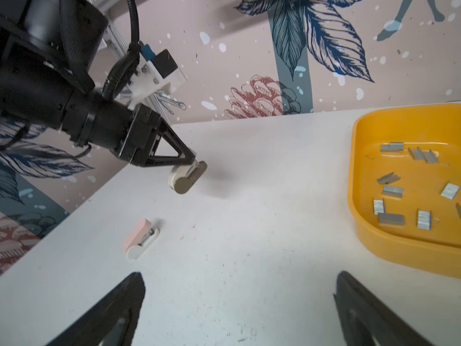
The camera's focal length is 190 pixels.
Question: With columns numbered from the right edge, is the column shift that would bring the staples to the centre positive or negative? Answer in JSON.
Answer: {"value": "positive"}

Question: In a left-right mirrored copy of this photo, which side shows the staples, left or right? Answer in JSON.
Answer: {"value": "left"}

